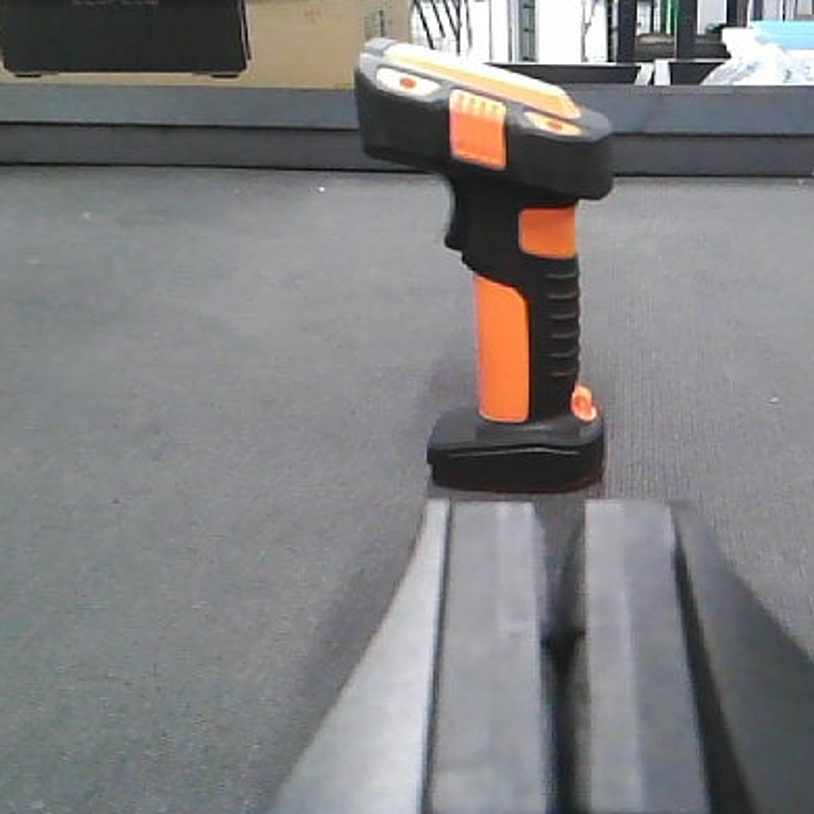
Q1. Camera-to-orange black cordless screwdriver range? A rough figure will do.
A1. Approx. 39 cm

